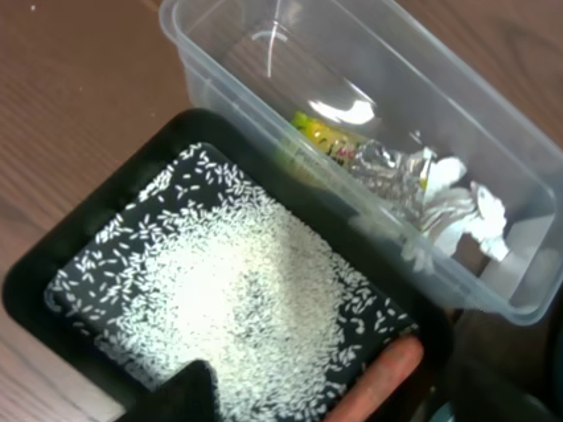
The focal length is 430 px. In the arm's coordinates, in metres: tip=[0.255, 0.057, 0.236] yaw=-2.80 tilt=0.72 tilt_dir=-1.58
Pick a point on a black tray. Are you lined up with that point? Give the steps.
Black tray: at (196, 127)
Where the gripper would land if lowered vertically: (234, 340)
Error right in the image ≈ -0.038 m
Error up in the image ≈ 0.159 m
Image right, in the arm's axes = (cos(yaw), sin(yaw)) = (cos(-2.80), sin(-2.80)) = (-0.942, -0.335)
Image up, in the arm's axes = (-sin(yaw), cos(yaw)) = (0.335, -0.942)
Move = error right · image right + error up · image up = -0.038 · (-0.942, -0.335) + 0.159 · (0.335, -0.942) = (0.089, -0.137) m
Target = tip + move = (0.255, 0.057) + (0.089, -0.137) = (0.344, -0.080) m
Distance to move = √(0.089² + (-0.137)²) = 0.163 m
Lined up (within 0.02 m)? 0.163 ≥ 0.02, so no
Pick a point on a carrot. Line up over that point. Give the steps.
Carrot: at (386, 373)
Where the gripper would land if lowered vertically: (234, 340)
Error right in the image ≈ 0.111 m
Error up in the image ≈ -0.024 m
Image right, in the arm's axes = (cos(yaw), sin(yaw)) = (cos(-2.80), sin(-2.80)) = (-0.942, -0.335)
Image up, in the arm's axes = (-sin(yaw), cos(yaw)) = (0.335, -0.942)
Move = error right · image right + error up · image up = 0.111 · (-0.942, -0.335) + (-0.024) · (0.335, -0.942) = (-0.113, -0.015) m
Target = tip + move = (0.255, 0.057) + (-0.113, -0.015) = (0.142, 0.042) m
Distance to move = √((-0.113)² + (-0.015)²) = 0.114 m
Lined up before the move (within 0.02 m)? 0.114 ≥ 0.02, so no
